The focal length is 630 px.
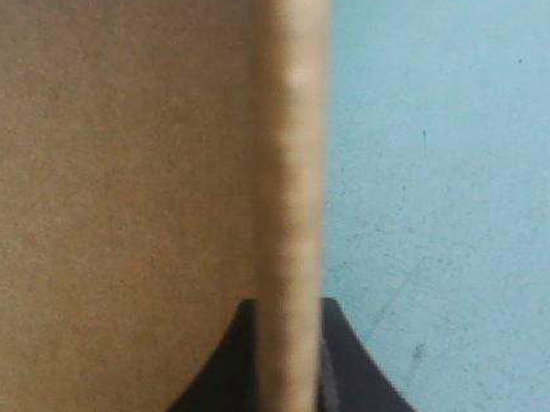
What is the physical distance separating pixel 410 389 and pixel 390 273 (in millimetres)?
70

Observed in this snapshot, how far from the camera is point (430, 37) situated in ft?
1.49

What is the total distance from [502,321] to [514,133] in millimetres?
127

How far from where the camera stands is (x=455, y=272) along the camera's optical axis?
1.332 ft

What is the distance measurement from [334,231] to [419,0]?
0.607ft

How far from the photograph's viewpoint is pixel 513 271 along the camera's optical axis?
0.40m

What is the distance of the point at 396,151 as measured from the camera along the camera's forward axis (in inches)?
16.99

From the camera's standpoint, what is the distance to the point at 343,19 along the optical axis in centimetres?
46.2

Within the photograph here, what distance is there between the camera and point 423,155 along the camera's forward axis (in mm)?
430

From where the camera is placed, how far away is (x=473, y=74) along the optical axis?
44.3 centimetres

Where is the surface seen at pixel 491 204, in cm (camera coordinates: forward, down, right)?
(41.7, -0.1, 14.2)

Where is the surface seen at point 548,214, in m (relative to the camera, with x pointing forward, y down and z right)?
(0.412, 0.005, 0.176)

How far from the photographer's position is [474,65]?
44.5 centimetres

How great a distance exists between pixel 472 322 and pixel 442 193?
8.4cm

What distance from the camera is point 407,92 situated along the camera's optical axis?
443mm

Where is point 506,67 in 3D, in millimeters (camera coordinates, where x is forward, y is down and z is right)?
(442, -97, 162)

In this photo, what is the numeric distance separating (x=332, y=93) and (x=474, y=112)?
3.87 inches
